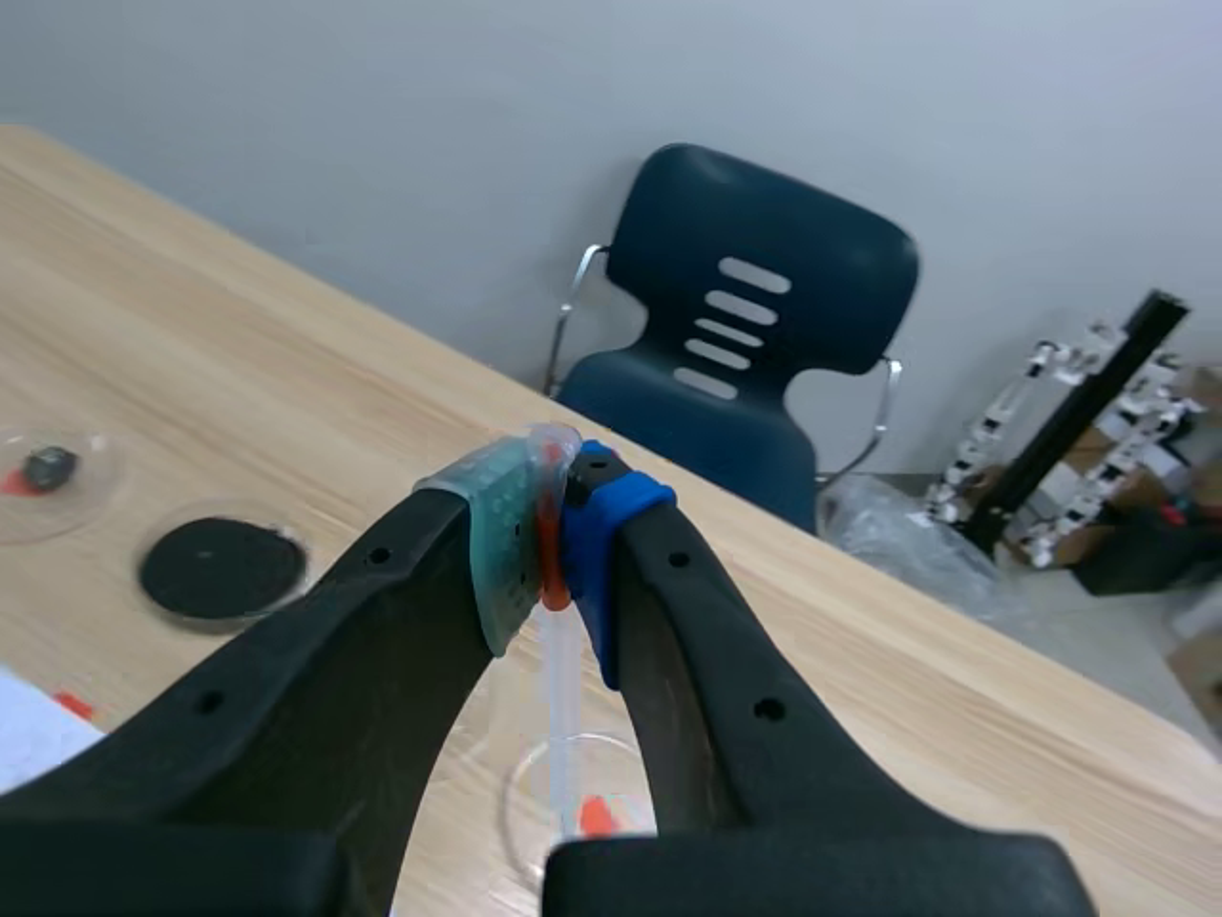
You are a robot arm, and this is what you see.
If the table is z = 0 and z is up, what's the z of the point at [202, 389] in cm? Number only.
0.0
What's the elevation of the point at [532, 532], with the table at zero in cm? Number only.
28.6
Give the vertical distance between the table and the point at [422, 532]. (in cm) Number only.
30.1
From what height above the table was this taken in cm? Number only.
37.2
